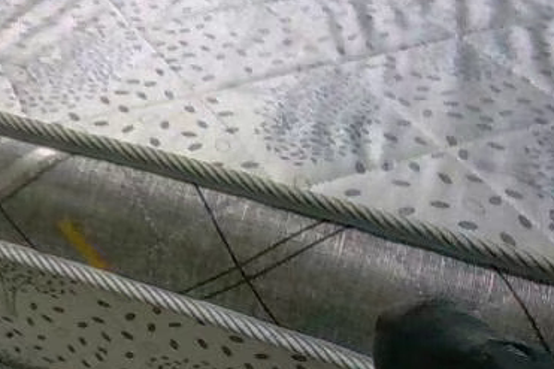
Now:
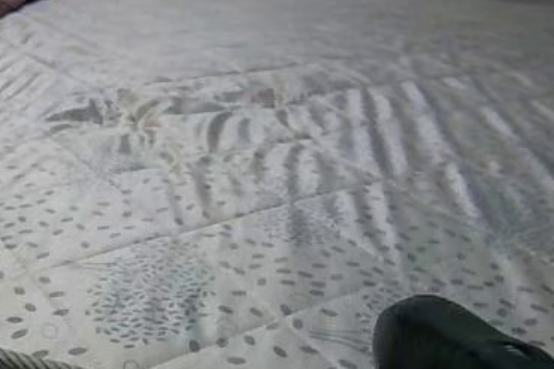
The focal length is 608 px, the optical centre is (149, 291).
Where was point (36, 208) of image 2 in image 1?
[196, 33]
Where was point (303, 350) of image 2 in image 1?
[469, 178]
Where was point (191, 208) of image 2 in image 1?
[354, 38]
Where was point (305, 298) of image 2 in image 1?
[472, 130]
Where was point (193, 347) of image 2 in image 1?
[359, 168]
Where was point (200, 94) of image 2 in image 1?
out of view
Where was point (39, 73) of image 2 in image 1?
out of view
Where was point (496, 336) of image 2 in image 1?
on the gripper
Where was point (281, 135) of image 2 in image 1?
out of view
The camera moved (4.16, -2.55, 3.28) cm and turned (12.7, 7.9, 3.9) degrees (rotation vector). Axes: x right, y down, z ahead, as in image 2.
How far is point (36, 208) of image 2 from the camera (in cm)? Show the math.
Same point in image 1: (196, 33)
Lens distortion: small
Corrected for the turn = (196, 33) rotated by (-12.7, -7.9, -3.9) degrees = (99, 181)
Disparity in x = 99 - 36 = 63 px
Pixels from centre = 99 - 149 = -50 px
Depth = (focal length * move right - pixels from centre * move ahead) / disparity = (608 * 4.16 - (-50) * 3.28) / 63 = (2529.28 - (-164)) / 63 = 2693.28 / 63 = 42.8 cm
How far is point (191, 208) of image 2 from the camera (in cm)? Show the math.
Same point in image 1: (354, 38)
Lens distortion: small
Corrected for the turn = (354, 38) rotated by (-12.7, -7.9, -3.9) degrees = (243, 181)
Disparity in x = 243 - 191 = 52 px
Pixels from centre = 243 - 149 = 94 px
Depth = (focal length * move right - pixels from centre * move ahead) / disparity = (608 * 4.16 - 94 * 3.28) / 52 = (2529.28 - 308.32) / 52 = 2220.96 / 52 = 42.7 cm
